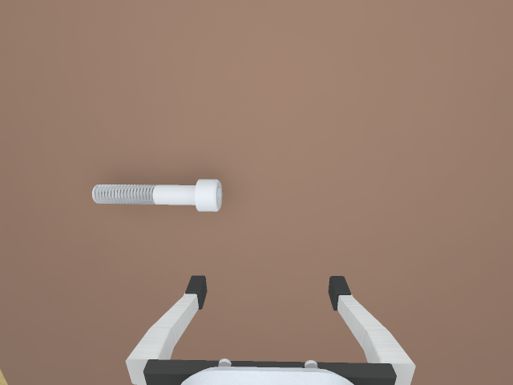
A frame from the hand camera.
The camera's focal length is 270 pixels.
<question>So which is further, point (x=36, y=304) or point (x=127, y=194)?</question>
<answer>point (x=36, y=304)</answer>
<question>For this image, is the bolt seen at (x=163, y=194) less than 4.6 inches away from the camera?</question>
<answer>nope</answer>
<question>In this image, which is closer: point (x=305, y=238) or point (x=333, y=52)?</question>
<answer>point (x=333, y=52)</answer>
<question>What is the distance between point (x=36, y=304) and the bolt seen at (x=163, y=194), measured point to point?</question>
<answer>11 inches</answer>
